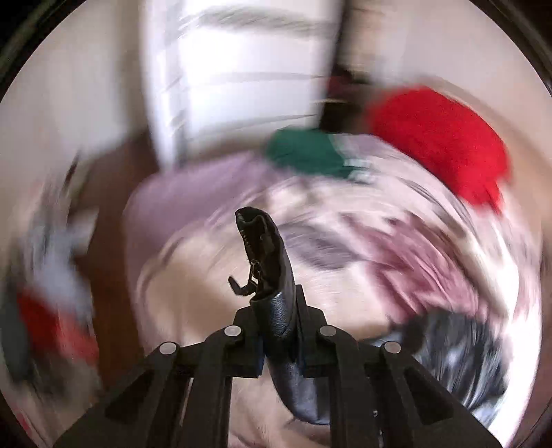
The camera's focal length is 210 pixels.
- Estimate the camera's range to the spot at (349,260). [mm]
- 527 millimeters
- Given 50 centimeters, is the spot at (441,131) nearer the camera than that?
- Nope
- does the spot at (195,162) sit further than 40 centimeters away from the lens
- Yep
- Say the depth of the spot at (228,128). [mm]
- 800 millimeters
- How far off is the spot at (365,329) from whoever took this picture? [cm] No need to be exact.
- 41 centimeters
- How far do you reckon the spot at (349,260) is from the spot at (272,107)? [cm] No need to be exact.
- 74 centimeters
